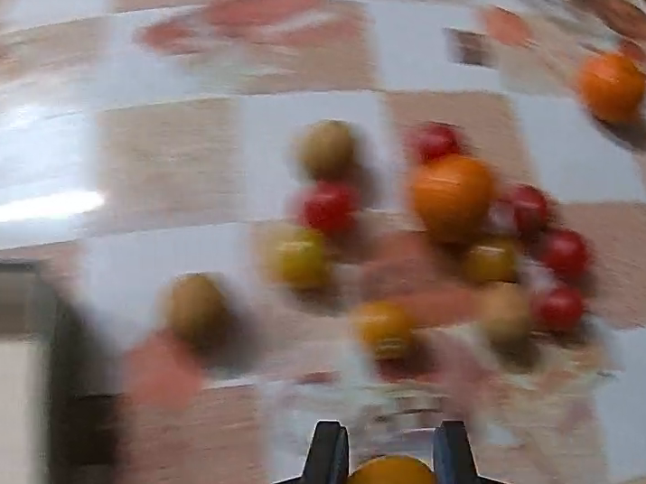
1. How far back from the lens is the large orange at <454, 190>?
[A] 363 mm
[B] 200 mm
B
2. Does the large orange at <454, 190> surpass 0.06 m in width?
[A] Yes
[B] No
B
